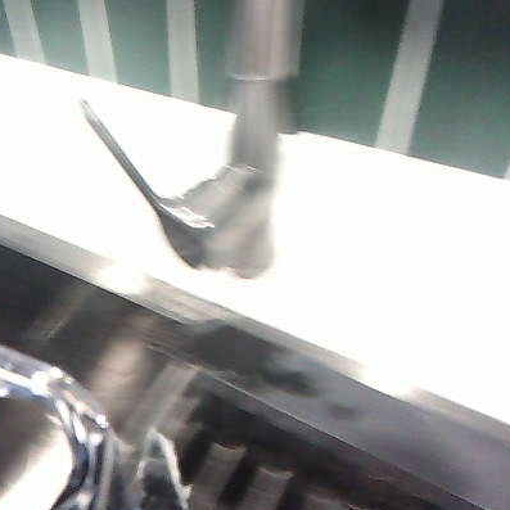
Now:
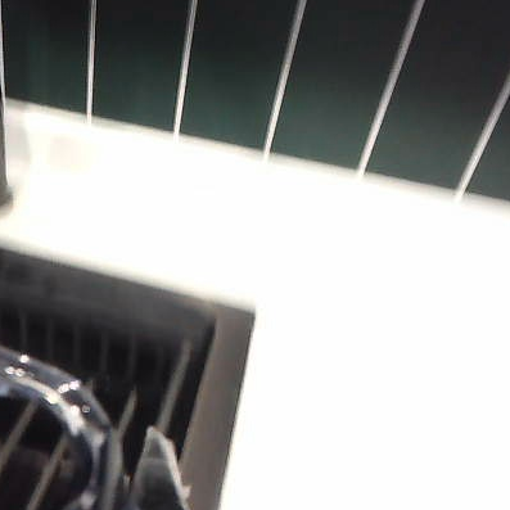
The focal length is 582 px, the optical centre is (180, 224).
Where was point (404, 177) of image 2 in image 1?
out of view
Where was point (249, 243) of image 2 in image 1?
out of view
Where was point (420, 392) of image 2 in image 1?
out of view
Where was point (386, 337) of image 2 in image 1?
out of view
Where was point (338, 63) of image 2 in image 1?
out of view
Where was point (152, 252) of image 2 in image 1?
[480, 366]
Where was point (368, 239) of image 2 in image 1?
out of view
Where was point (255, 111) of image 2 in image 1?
out of view
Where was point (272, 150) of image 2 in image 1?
out of view
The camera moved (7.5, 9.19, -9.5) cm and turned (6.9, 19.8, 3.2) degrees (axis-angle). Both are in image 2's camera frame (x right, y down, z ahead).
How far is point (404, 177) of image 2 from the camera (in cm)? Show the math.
Match in image 1: out of view, so can't triangulate
Depth ~ 46.3 cm
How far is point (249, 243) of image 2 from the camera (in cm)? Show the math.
Match in image 1: out of view, so can't triangulate
Depth ~ 47.3 cm
